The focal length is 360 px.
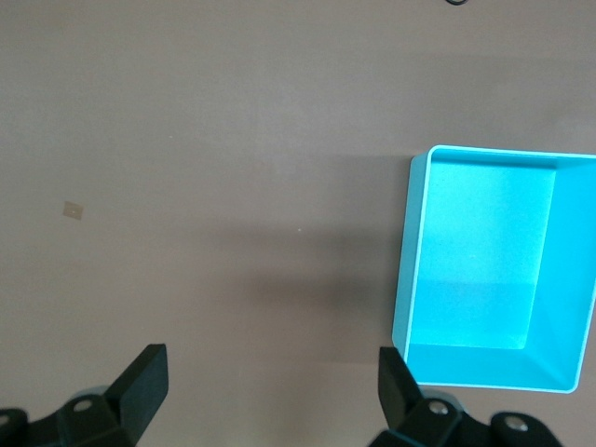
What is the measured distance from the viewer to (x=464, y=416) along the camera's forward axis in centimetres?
10.5

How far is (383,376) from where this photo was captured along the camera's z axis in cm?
13.9

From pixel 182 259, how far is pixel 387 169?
344 millimetres

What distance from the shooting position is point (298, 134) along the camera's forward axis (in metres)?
0.533

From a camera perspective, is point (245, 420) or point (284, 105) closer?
point (284, 105)

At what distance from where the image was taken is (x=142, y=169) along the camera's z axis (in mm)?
543

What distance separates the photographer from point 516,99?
0.522 metres

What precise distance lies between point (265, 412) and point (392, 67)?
58.3 centimetres

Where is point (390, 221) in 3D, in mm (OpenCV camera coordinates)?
(138, -6, 552)

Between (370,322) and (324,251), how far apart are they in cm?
13.8

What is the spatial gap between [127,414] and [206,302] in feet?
1.553

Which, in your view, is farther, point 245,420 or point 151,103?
point 245,420

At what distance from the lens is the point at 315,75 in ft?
1.705

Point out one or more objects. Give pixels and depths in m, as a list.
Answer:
- bin (411,279): 0.489 m

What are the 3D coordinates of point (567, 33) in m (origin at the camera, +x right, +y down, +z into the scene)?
(0.379, -0.272, 0.507)

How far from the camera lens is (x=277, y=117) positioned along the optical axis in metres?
0.529

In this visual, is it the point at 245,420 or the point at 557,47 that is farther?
the point at 245,420

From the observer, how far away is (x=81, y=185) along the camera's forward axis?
0.548m
